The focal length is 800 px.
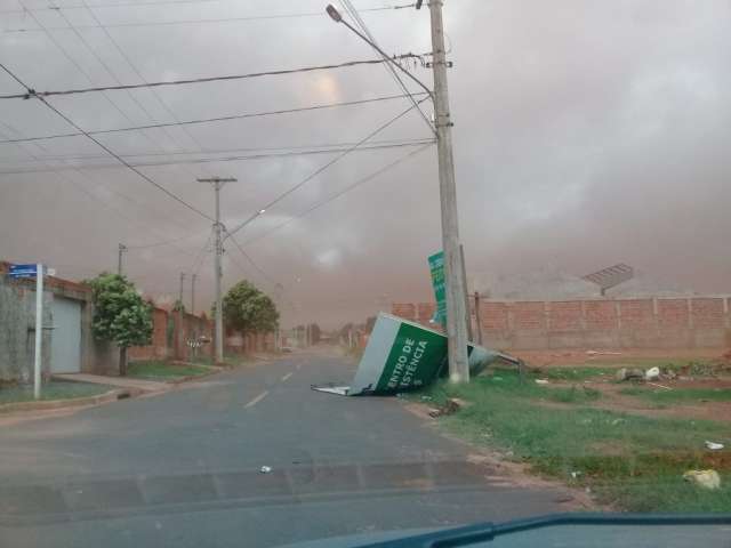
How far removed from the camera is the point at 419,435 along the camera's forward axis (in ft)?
43.6

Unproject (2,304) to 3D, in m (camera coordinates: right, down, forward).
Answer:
(-10.47, 0.87, 23.06)

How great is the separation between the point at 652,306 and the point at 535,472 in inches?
1623

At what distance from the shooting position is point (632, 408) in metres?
16.2

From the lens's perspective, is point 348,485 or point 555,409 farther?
point 555,409

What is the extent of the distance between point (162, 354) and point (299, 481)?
1532 inches

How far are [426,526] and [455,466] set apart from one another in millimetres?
3293

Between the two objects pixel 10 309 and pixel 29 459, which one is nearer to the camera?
pixel 29 459

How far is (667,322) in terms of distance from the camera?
48.1 m

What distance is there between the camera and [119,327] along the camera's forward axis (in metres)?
31.3

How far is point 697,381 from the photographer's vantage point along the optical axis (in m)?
23.6

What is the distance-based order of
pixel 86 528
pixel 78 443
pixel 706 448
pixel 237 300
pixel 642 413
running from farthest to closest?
pixel 237 300 → pixel 642 413 → pixel 78 443 → pixel 706 448 → pixel 86 528

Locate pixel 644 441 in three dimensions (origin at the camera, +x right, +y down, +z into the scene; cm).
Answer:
(371, 222, 1062)

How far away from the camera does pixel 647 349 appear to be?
47.2 meters

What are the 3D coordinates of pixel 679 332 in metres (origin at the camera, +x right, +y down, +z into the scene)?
(18.88, 3.54, 48.09)

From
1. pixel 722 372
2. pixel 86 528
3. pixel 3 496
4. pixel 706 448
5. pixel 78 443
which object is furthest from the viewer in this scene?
pixel 722 372

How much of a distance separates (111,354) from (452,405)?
21775mm

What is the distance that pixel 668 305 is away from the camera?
158 feet

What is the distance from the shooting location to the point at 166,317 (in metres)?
47.8

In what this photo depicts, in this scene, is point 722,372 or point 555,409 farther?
point 722,372

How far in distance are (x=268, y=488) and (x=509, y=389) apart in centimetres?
1300

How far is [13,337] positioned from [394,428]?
47.4 ft

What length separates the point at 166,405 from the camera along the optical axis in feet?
64.0
